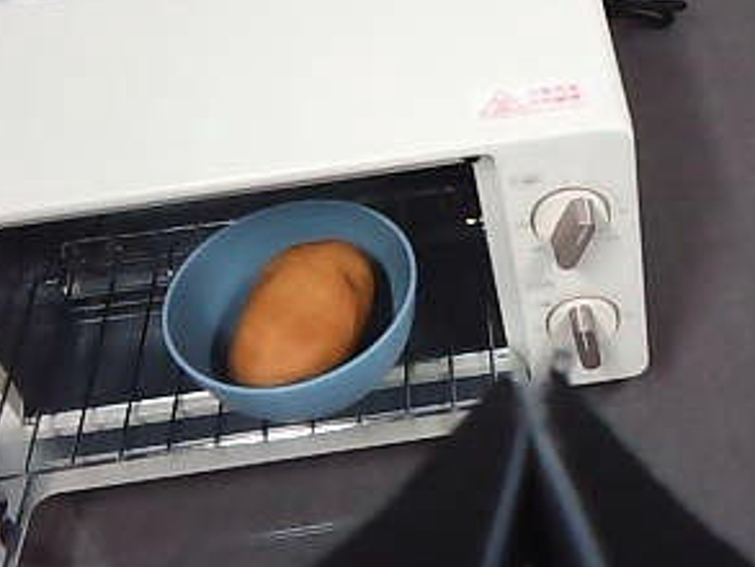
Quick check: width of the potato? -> 6.1 centimeters
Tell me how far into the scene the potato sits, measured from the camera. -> 54.7 centimeters
